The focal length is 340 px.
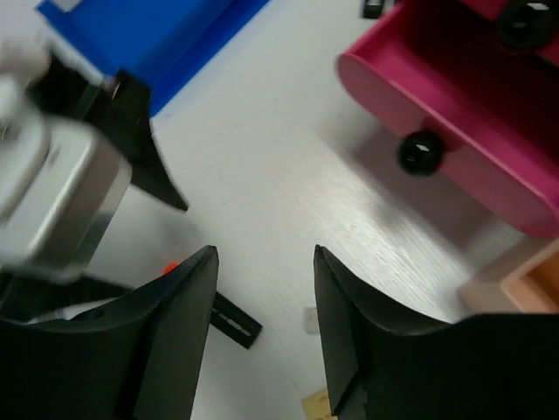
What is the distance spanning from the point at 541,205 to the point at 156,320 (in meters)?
0.205

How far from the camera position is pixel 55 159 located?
3.49 inches

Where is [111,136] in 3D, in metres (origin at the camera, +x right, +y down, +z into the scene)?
(-0.079, -0.037, 0.160)

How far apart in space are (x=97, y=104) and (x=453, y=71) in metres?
0.236

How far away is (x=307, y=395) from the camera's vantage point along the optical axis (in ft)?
0.927

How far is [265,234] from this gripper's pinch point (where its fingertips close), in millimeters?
174

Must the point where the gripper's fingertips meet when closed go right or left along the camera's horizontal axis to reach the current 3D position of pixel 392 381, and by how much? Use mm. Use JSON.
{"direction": "right", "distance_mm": 25}

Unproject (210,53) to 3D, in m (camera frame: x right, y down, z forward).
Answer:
(-0.079, -0.182, 0.384)

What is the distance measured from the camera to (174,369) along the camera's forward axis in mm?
88

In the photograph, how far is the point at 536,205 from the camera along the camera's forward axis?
0.616ft

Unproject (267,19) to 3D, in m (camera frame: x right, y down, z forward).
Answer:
(-0.014, -0.221, 0.384)

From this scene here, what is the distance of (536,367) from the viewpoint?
31 mm

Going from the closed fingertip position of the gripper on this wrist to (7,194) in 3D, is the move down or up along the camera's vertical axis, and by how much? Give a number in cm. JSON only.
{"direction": "up", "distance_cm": 2.2}

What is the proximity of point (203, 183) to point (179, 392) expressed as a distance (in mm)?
274

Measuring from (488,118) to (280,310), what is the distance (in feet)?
0.721

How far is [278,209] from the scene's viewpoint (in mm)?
327

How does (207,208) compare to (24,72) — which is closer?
(24,72)

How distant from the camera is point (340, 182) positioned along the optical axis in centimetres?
32.2

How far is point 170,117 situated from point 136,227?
12.5 cm

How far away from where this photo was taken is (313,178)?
0.328 m

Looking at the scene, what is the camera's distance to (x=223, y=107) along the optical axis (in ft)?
1.204

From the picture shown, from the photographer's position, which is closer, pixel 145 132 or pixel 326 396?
pixel 145 132

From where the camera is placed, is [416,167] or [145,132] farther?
[416,167]

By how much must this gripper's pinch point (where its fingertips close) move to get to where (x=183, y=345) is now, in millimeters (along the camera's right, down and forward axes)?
(-21, 20, -53)

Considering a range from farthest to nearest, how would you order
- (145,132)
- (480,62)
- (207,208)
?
(207,208), (480,62), (145,132)

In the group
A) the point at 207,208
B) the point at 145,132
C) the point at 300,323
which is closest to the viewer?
the point at 145,132

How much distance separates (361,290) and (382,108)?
0.596ft
